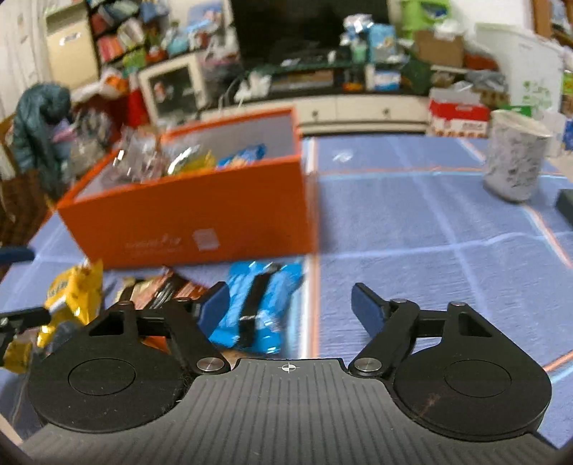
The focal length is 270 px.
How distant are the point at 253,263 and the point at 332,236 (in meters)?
0.091

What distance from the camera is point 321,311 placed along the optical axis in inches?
8.30

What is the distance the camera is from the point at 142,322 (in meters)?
0.078

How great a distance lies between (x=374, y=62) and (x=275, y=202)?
142.2 cm

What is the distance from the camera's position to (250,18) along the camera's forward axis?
1.335 meters

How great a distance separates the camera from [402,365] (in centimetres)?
5.5

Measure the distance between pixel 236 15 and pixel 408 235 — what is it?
1.812m

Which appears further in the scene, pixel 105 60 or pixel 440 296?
pixel 105 60

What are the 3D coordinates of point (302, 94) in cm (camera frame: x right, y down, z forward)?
(5.1, -72.4, 136.7)

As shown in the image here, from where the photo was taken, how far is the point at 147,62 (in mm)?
1392

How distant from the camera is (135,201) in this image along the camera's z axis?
21.5 cm

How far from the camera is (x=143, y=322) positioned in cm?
7.8

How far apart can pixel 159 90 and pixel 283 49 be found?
2.940 feet

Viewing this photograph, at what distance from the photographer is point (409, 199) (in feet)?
1.032

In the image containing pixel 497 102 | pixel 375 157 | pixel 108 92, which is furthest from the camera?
pixel 108 92

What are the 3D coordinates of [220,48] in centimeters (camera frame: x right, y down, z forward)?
(-47.1, -114.1, 141.2)

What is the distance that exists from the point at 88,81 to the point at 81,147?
2090 mm

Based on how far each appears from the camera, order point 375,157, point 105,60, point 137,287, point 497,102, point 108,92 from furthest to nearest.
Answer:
point 105,60 → point 108,92 → point 497,102 → point 375,157 → point 137,287

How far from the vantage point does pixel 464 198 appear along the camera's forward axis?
0.302m

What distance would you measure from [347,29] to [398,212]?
1503 millimetres

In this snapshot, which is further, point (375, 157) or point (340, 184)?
point (375, 157)

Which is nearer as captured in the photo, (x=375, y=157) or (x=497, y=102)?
(x=375, y=157)

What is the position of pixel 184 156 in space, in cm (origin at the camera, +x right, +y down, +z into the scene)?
(-15.1, -9.6, 34.2)
